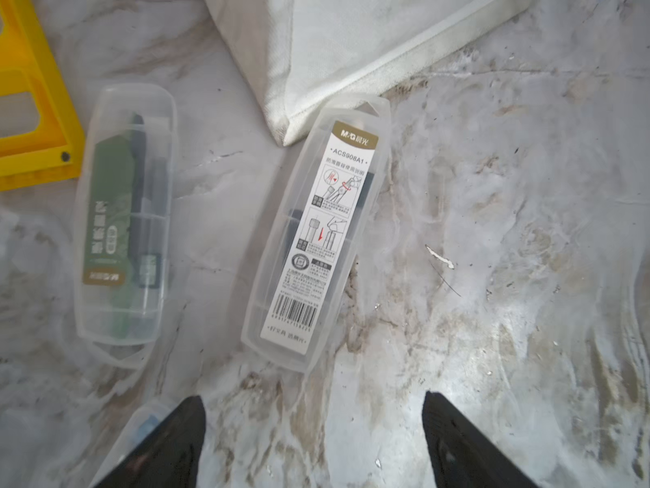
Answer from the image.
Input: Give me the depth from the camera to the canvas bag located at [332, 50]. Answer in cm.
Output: 12.3 centimetres
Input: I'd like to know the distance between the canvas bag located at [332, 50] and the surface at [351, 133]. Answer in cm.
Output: 3.5 centimetres
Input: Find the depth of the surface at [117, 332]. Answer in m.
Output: 0.132 metres
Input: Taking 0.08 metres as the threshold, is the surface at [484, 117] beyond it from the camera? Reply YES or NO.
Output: YES
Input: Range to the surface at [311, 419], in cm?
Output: 14.5 centimetres
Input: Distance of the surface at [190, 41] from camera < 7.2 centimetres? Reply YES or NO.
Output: NO
